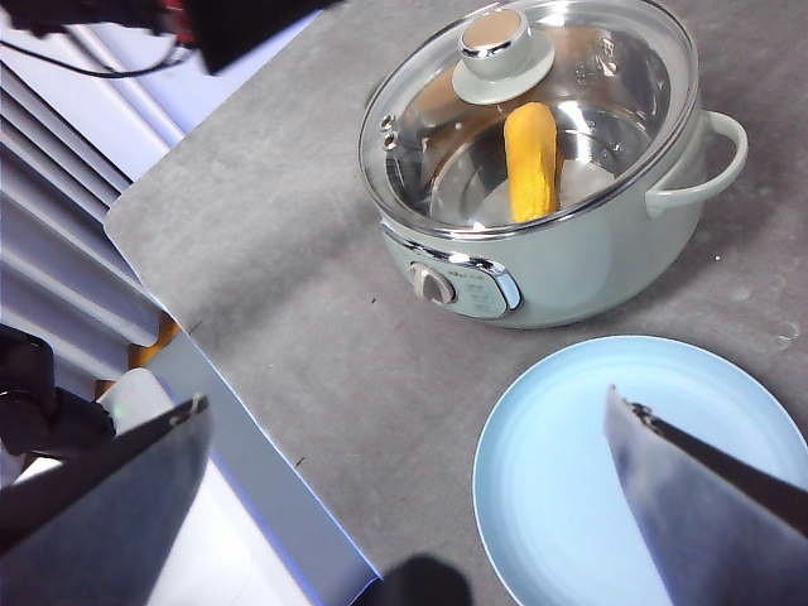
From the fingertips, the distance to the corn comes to 0.352 m.
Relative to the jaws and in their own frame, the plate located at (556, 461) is 0.099 m right, 0.174 m down and 0.212 m forward.
